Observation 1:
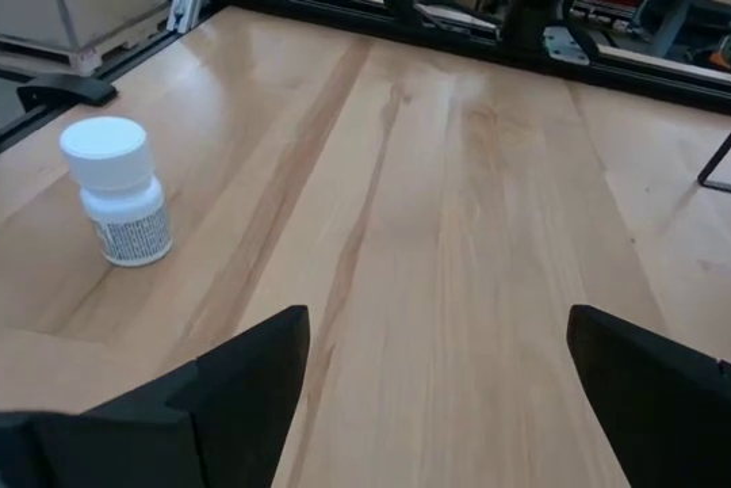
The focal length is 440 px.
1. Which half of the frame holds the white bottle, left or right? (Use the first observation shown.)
left
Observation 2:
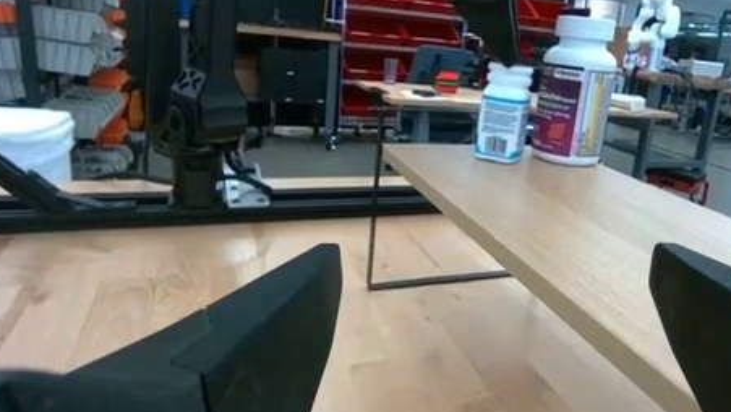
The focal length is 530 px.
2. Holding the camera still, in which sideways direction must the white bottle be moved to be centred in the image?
left
